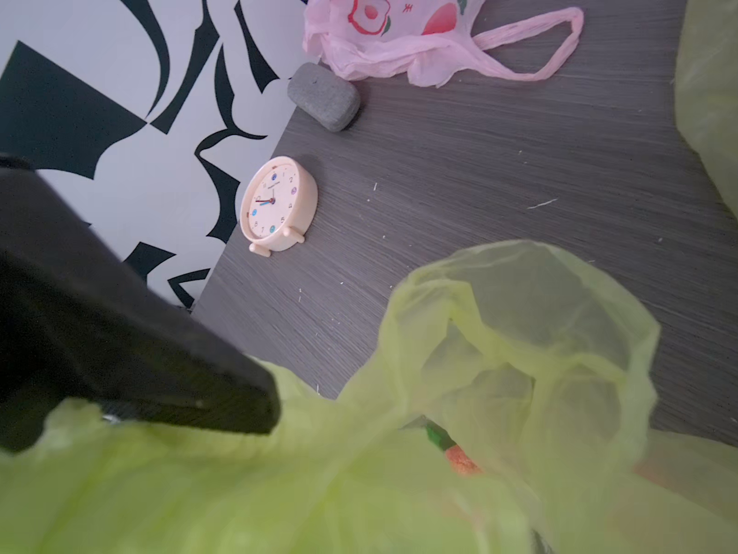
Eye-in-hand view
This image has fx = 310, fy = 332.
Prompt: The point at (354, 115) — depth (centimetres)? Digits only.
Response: 41.9

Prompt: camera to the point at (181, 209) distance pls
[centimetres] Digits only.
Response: 52.7

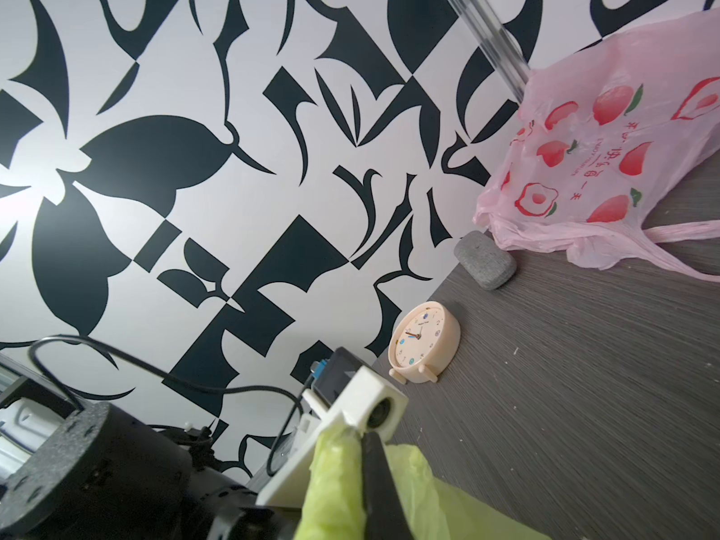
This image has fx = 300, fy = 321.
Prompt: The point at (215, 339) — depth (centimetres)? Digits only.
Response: 61.1

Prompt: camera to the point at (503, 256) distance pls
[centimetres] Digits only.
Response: 43.7

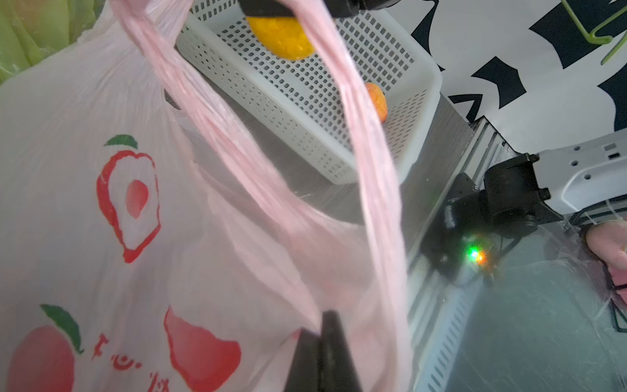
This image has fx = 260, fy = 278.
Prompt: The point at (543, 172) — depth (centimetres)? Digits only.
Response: 29.4

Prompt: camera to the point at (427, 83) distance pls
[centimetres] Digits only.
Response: 37.9

